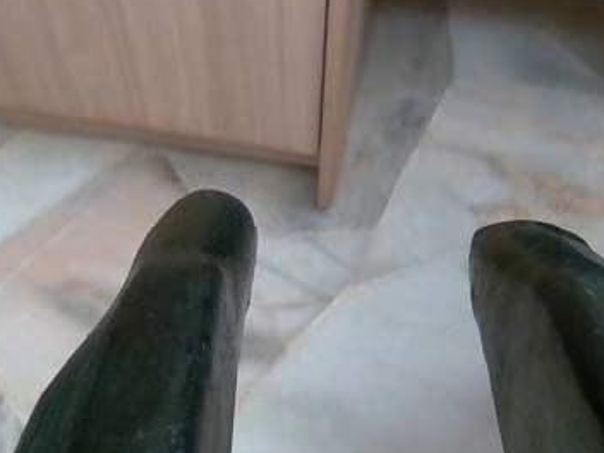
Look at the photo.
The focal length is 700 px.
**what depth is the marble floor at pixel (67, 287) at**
~0.726 m

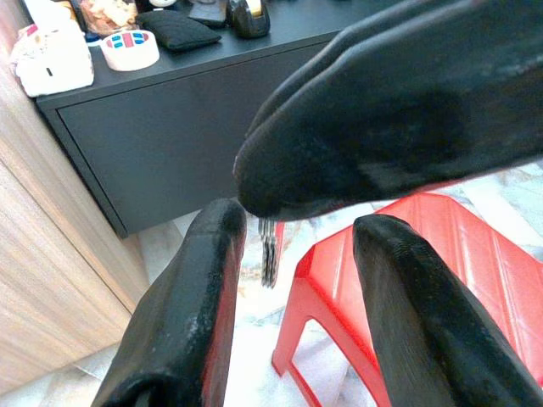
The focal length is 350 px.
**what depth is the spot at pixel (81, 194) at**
~0.602 m

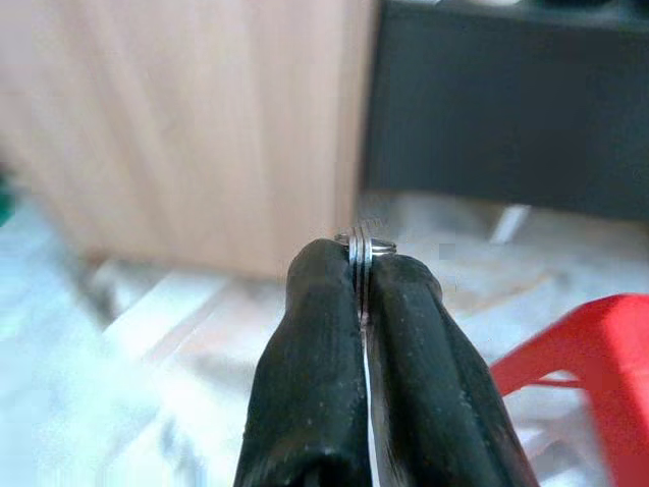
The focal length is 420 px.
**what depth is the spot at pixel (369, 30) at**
~0.557 m

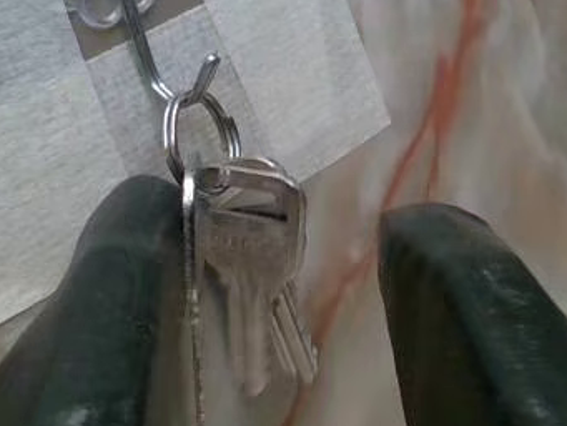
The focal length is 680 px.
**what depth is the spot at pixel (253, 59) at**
~0.128 m

